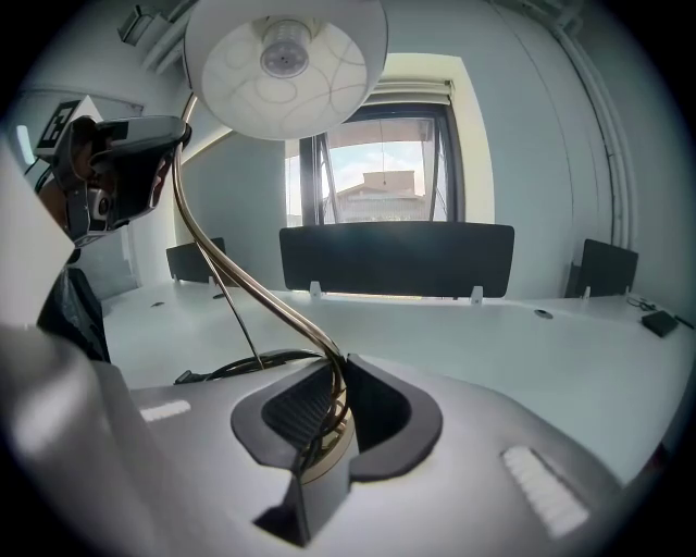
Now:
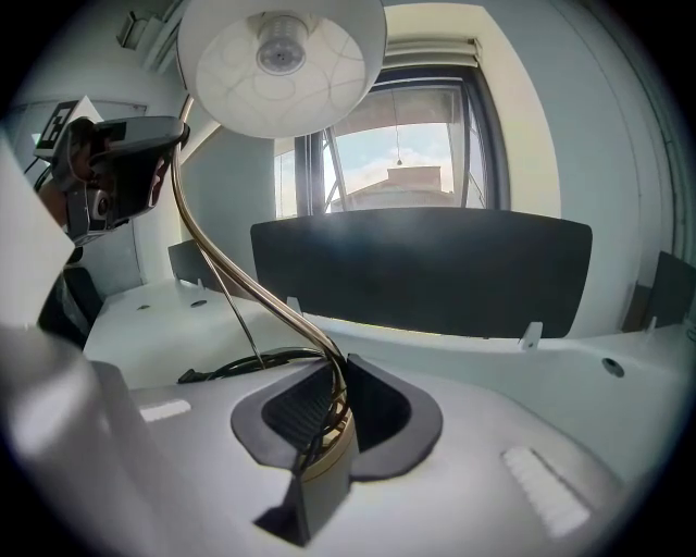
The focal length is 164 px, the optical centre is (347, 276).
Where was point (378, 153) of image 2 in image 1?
[367, 166]
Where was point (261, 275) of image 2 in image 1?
[286, 260]
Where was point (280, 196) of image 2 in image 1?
[287, 198]
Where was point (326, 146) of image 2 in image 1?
[322, 156]
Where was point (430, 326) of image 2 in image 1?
[410, 285]
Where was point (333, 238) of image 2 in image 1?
[348, 232]
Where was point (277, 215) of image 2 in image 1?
[287, 216]
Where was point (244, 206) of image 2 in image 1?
[252, 205]
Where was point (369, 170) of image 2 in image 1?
[359, 179]
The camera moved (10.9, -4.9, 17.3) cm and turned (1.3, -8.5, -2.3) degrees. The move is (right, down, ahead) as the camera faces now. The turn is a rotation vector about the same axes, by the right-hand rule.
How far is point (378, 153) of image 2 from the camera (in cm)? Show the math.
Same point in image 1: (367, 166)
Lens distortion: too large to triangulate
Depth by eye ~ 56.8 cm
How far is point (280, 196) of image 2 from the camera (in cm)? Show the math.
Same point in image 1: (287, 198)
Lens distortion: too large to triangulate
Depth by eye ~ 59.4 cm
